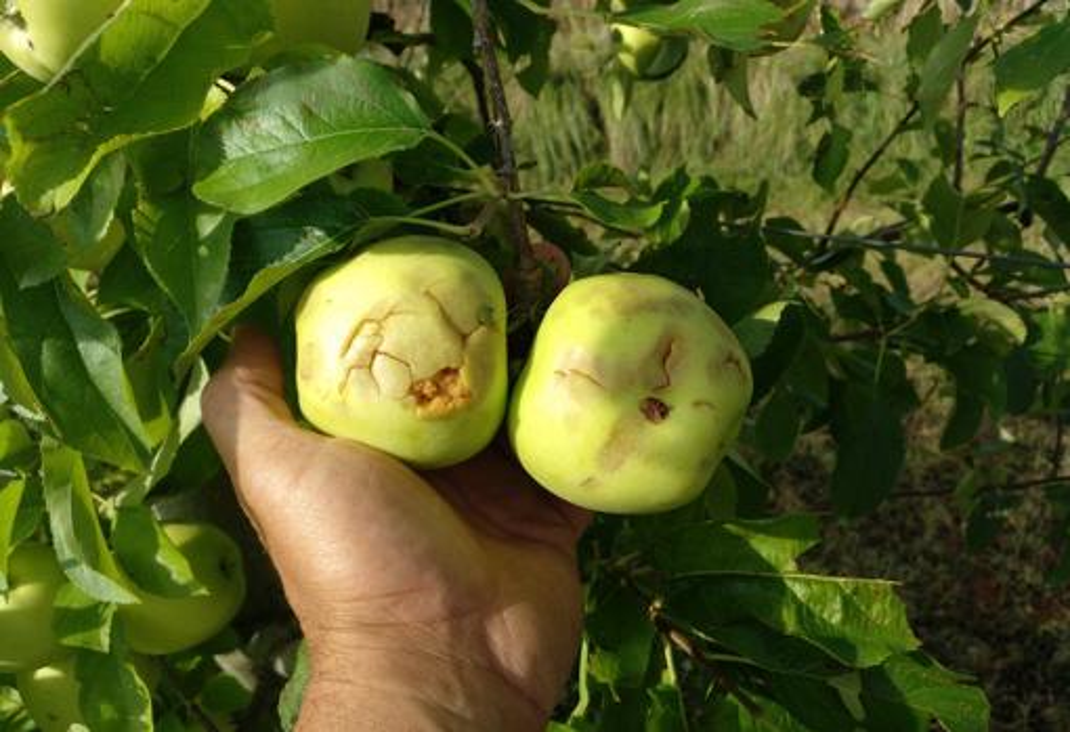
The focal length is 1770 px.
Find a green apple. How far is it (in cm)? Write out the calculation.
Location: (628, 395)
Opposite edges: (565, 498), (691, 292)
Apparent size = sqrt((691 - 565)^2 + (498 - 292)^2) = 241 px
True size: about 7.0 cm
Depth = focal length * true size / apparent size = 1770 * 7.0 / 241 = 51.4 cm
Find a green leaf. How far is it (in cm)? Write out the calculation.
Location: (806, 611)
Opposite edges: (670, 592), (913, 634)
Apparent size = sqrt((913 - 670)^2 + (634 - 592)^2) = 247 px
True size: about 7.7 cm
Depth = focal length * true size / apparent size = 1770 * 7.7 / 247 = 55.2 cm
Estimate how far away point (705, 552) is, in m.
0.58
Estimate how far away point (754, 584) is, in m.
0.57
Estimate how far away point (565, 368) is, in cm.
51.4
